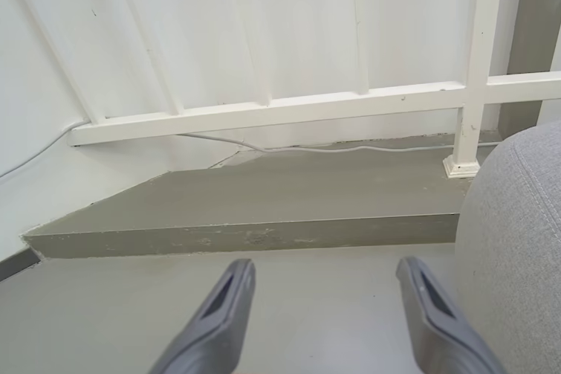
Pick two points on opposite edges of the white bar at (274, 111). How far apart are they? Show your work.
True size: about 80.0 cm
Endpoints: (70, 132), (465, 93)
Size in pixels = sqrt((465 - 70)^2 + (132 - 93)^2) = 397 px
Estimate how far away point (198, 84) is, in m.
0.904
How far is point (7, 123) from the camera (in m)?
0.706
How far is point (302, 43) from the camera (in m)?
0.843
